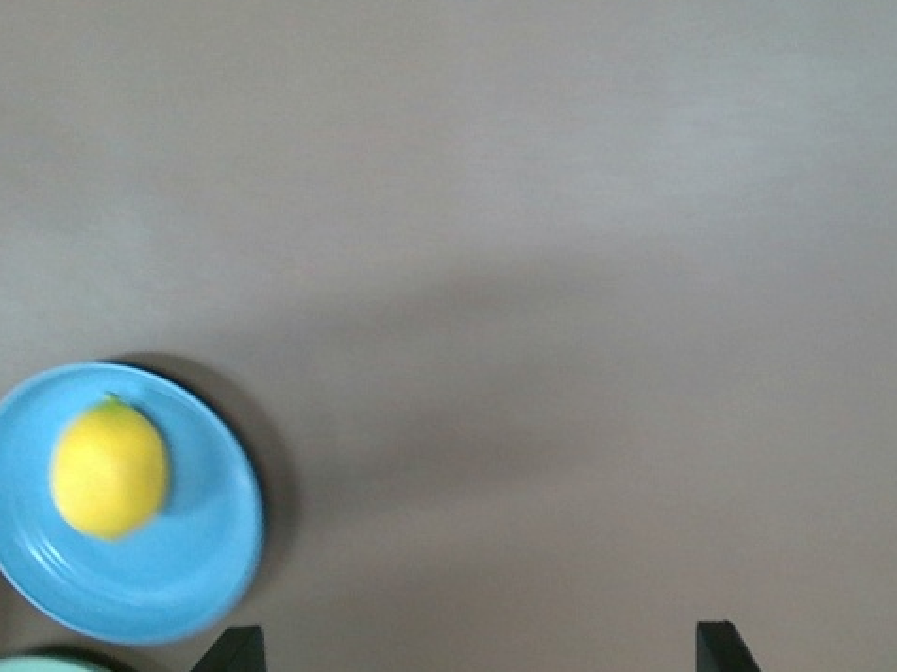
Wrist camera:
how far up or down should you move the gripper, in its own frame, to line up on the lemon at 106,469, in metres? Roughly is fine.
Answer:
Down by 0.03m
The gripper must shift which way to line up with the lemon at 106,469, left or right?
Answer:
Left
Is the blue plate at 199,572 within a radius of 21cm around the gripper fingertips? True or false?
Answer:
False
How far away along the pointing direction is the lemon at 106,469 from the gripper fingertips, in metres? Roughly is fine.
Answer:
0.27m
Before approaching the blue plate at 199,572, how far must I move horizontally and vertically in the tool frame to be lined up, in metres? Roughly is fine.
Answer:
Left by 0.22m; down by 0.12m
